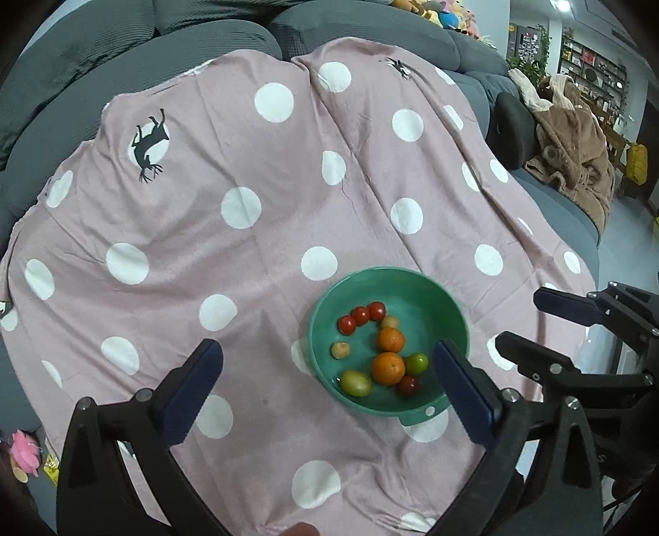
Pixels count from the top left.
Question: What's the distance between the surface at (x=127, y=312) and the surface at (x=424, y=128)? I need it in mm. Leave out the unit.
Answer: 644

Question: What's the distance between the surface at (x=322, y=399) and the surface at (x=202, y=208)? I need it in mm. Leave out the unit.
Answer: 312

Question: What's the distance between the surface at (x=512, y=288) and the surface at (x=405, y=466)? I need it in mm. Leave out the unit.
Answer: 372

